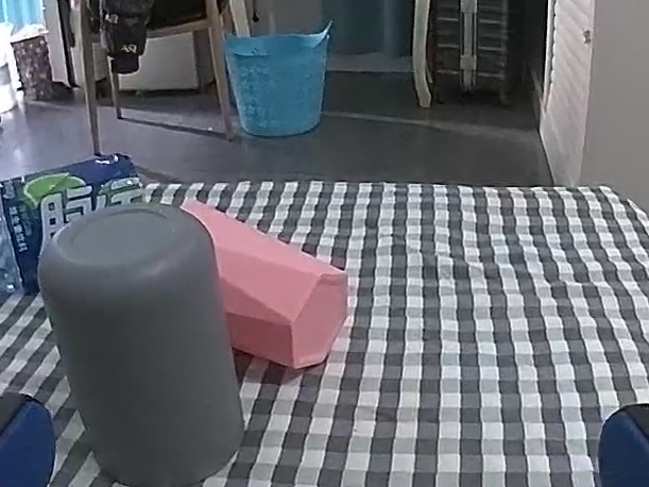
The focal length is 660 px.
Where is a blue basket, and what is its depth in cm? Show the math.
Location: (274, 72)
Opposite edges: (277, 34), (288, 135)
Size in the image = sqrt((288 - 277)^2 + (135 - 34)^2) = 102 px
Real size: about 33.5 cm
Distance = focal length * real size / size in the image = 660 * 33.5 / 102 = 216.8 cm
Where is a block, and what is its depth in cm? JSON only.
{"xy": [286, 303], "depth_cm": 29.4}
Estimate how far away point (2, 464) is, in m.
0.09
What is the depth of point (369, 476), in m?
0.26
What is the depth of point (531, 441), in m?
0.27
